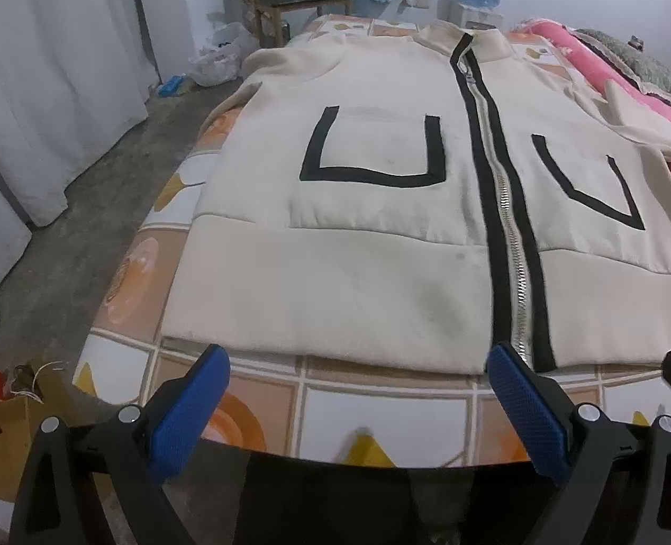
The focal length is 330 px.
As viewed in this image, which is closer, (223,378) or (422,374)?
(223,378)

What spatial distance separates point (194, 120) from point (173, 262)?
133.2cm

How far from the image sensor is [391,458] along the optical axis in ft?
0.501

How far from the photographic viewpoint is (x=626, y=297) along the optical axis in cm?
17.6

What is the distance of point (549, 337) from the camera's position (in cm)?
16.7

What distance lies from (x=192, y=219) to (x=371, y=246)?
0.452ft

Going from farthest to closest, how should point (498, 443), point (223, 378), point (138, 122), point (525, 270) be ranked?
point (138, 122) → point (525, 270) → point (498, 443) → point (223, 378)

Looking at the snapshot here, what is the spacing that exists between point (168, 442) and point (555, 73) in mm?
702

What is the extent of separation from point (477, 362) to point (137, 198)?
119.5 centimetres

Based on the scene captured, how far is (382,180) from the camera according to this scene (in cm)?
24.6

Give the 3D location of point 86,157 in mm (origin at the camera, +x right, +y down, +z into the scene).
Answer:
(-1152, -499, 1089)

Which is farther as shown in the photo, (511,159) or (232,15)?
(232,15)

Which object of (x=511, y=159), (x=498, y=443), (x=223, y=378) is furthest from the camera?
(x=511, y=159)

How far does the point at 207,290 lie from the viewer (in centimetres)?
19.7

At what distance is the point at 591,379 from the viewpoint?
0.512 ft

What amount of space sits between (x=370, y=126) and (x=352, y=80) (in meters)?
0.100

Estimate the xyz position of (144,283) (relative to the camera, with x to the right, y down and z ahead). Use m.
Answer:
(-0.142, 0.009, 0.211)

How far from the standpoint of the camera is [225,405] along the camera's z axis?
0.556 ft

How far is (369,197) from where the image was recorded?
236mm

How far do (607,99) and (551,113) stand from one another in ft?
0.465

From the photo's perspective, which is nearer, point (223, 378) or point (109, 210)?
point (223, 378)

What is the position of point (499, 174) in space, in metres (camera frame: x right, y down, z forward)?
(0.144, -0.085, 0.250)

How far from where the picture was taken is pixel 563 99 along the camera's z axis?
0.343 metres
